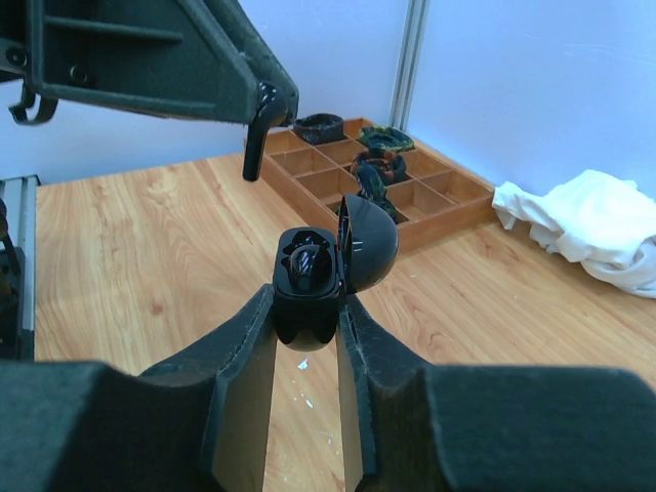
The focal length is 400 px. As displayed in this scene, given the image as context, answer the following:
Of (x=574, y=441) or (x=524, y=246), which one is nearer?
(x=574, y=441)

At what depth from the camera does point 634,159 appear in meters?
0.543

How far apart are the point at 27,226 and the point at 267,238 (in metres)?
0.323

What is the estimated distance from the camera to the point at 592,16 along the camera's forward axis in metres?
0.543

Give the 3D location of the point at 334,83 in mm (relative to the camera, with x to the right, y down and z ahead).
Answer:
(20, -327, 815)

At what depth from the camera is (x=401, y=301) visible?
0.466m

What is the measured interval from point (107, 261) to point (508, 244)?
1.780 ft

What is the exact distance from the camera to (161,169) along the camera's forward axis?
68.7 cm

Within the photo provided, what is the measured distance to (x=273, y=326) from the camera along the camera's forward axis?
4.80 inches

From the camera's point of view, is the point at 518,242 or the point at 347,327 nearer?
the point at 347,327

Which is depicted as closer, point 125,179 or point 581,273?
point 581,273

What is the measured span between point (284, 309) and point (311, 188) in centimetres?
51.0

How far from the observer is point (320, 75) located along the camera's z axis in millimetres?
789

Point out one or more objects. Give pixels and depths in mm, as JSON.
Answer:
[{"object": "black charging case", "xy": [308, 287], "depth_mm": 116}]

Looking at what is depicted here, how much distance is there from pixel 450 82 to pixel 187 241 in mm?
595

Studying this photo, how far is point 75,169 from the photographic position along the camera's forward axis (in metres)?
0.663

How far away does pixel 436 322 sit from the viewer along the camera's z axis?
0.444m

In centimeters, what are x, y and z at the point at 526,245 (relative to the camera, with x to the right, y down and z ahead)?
(29.1, 0.3, 57.4)
